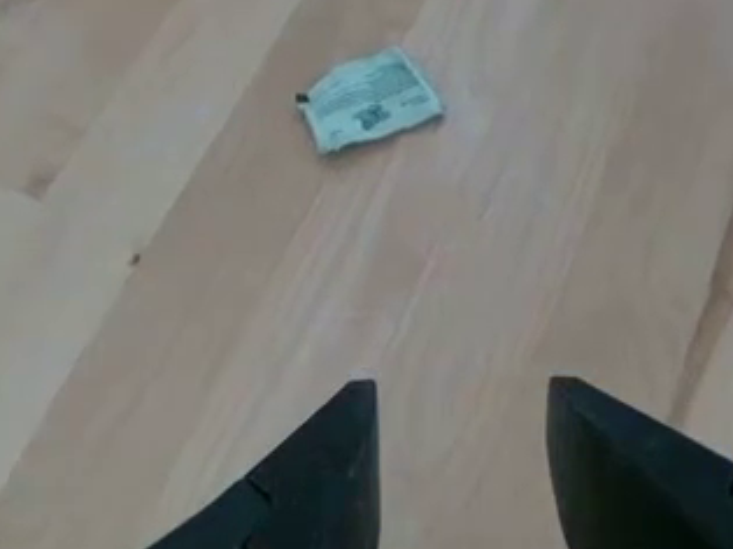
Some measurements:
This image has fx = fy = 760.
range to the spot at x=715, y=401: 9.6 inches
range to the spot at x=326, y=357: 10.0 inches
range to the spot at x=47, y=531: 9.4 inches
